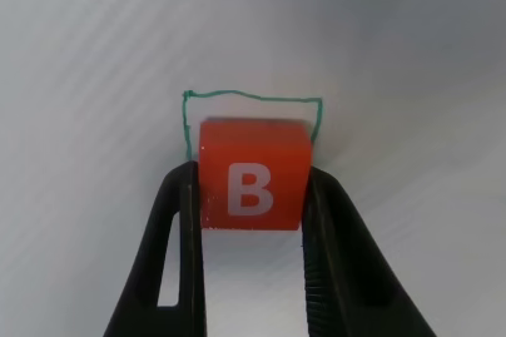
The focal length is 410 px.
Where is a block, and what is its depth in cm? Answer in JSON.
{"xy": [254, 150], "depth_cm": 10.9}
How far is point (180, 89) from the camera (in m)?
0.116
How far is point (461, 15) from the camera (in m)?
0.103
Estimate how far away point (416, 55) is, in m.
0.109
